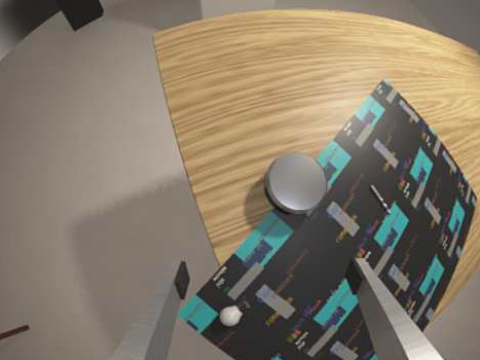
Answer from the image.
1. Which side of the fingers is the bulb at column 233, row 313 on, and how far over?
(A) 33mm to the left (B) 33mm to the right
A
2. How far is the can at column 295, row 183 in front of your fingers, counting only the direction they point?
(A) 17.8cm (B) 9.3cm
A
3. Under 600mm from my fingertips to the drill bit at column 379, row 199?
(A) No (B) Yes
B
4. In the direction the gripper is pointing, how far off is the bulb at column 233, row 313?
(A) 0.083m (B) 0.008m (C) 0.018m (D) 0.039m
A
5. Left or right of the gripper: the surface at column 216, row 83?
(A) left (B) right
A
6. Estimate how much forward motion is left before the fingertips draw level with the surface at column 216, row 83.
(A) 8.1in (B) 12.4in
B
